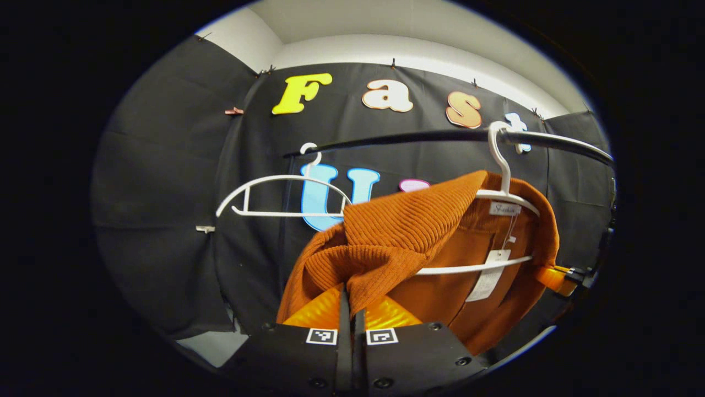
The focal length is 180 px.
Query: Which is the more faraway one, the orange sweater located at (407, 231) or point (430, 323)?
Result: Looks like the orange sweater located at (407, 231).
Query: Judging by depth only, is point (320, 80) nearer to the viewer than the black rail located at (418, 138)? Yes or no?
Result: No
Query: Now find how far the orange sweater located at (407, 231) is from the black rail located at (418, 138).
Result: Looks like 15.5cm.
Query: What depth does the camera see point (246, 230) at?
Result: About 75.7cm.
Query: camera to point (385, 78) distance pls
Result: It's roughly 68.9cm from the lens.
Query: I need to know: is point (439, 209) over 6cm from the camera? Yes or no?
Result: Yes
